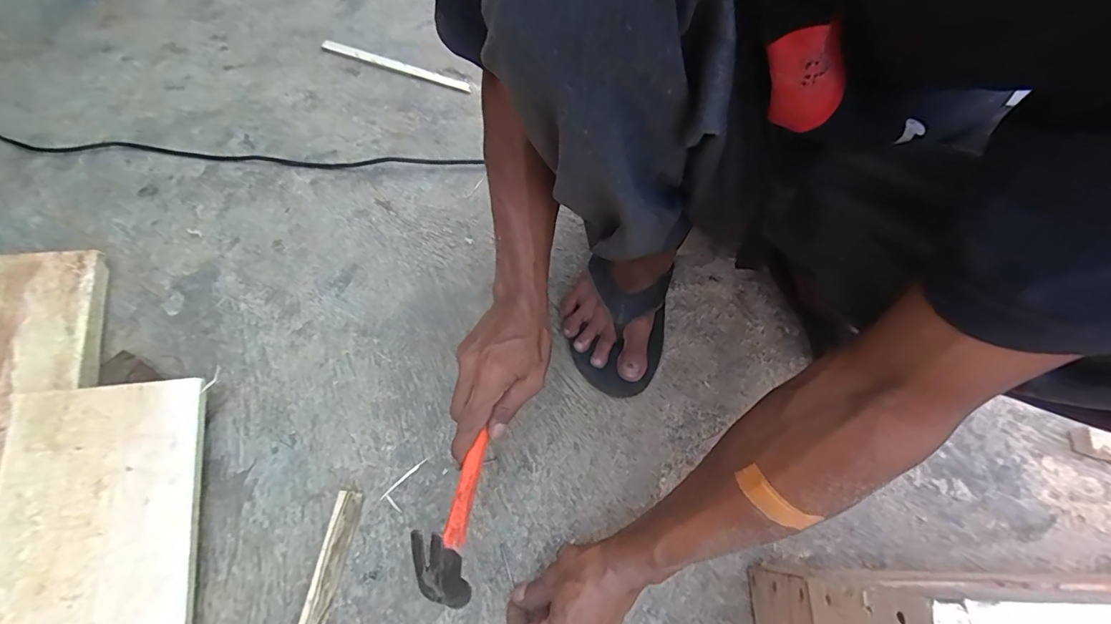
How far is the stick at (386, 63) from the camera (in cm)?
80.2
